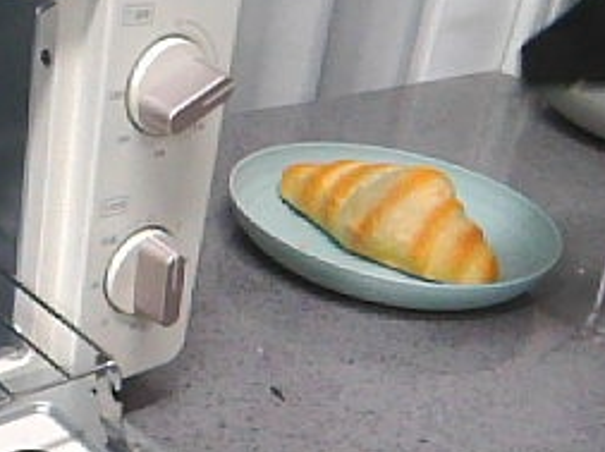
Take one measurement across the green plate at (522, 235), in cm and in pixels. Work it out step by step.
True span ≈ 19.2 cm
Edge pixels: (231, 195), (557, 260)
Apparent span = √((557 - 231)² + (260 - 195)²) = 332 px
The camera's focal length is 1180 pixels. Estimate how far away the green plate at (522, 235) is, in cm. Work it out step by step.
Distance = focal length × true span / apparent span = 1180 × 19.2 / 332 = 68.2 cm
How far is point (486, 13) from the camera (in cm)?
101.3
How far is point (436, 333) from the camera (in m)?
0.620
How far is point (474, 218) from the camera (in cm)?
74.0
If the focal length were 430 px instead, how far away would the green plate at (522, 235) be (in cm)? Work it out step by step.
Distance = focal length × true span / apparent span = 430 × 19.2 / 332 = 24.9 cm
